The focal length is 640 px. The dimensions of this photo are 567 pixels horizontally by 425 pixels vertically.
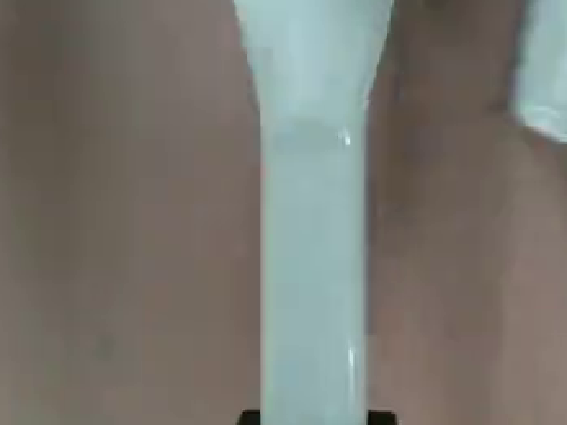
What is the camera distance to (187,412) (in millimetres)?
338

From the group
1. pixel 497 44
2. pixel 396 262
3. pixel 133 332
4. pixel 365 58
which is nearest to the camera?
pixel 365 58

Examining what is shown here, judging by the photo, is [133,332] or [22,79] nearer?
[22,79]

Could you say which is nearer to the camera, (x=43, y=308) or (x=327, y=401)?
(x=327, y=401)

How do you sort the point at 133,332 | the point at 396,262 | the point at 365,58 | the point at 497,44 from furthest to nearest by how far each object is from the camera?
the point at 133,332, the point at 396,262, the point at 497,44, the point at 365,58

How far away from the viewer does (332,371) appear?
0.459ft

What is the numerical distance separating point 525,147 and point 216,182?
138mm

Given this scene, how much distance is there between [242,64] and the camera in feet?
0.902

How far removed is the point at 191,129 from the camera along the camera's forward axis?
28.9 cm

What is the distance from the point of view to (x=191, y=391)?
33.3cm

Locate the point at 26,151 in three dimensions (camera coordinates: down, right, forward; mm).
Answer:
(-28, -117, 306)

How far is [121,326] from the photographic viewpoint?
32.8cm

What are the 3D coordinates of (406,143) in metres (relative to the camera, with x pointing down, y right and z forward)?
(-0.030, 0.054, 0.274)

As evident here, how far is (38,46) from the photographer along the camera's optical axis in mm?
290

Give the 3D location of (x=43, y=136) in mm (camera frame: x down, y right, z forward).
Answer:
(-34, -108, 303)

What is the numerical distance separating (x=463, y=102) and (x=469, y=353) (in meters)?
0.122

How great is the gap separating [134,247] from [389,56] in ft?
0.490

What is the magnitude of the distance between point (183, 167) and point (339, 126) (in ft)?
0.544

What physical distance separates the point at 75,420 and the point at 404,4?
10.73 inches

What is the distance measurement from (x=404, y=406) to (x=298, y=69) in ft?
0.741

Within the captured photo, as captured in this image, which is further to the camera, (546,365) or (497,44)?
(546,365)

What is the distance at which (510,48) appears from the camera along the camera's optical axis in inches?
10.07

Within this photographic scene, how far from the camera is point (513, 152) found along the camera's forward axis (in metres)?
0.268
